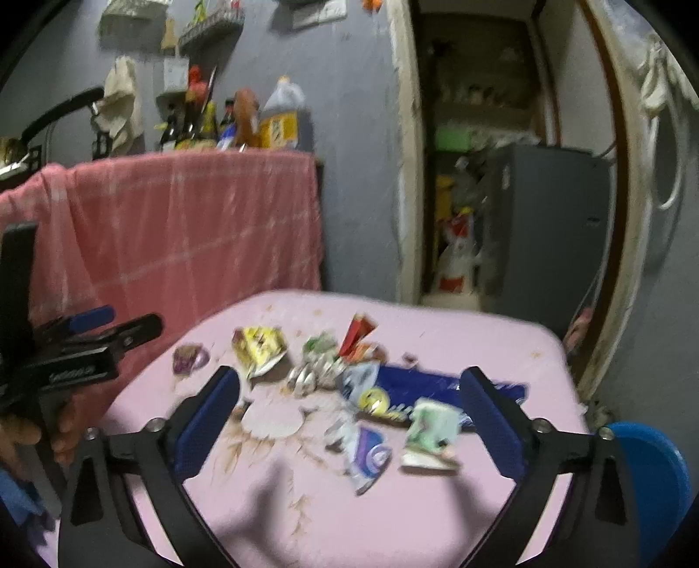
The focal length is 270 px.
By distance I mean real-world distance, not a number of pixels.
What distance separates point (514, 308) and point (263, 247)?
3.314ft

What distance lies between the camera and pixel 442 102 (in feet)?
4.717

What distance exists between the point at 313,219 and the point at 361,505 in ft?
1.996

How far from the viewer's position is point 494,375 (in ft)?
0.723

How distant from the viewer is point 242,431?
172 millimetres

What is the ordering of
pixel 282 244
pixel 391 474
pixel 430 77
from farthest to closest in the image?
pixel 430 77, pixel 282 244, pixel 391 474

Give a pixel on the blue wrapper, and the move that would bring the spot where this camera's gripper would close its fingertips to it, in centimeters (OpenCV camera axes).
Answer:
(437, 386), offset (6.8, 3.6, 6.0)

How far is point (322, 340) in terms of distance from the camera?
25.7 centimetres

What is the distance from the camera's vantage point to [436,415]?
0.544 ft

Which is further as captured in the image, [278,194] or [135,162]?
[278,194]

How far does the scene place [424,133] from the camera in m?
0.654

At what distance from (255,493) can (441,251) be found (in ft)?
5.242

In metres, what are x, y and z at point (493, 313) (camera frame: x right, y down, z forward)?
(0.656, 0.098, 1.069)

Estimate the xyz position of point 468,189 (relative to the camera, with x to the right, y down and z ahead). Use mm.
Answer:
(737, -616, 1420)

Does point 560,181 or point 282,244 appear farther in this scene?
point 560,181

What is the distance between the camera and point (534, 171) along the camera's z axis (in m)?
0.740

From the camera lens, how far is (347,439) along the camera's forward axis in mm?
143

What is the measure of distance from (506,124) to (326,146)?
156.1 cm
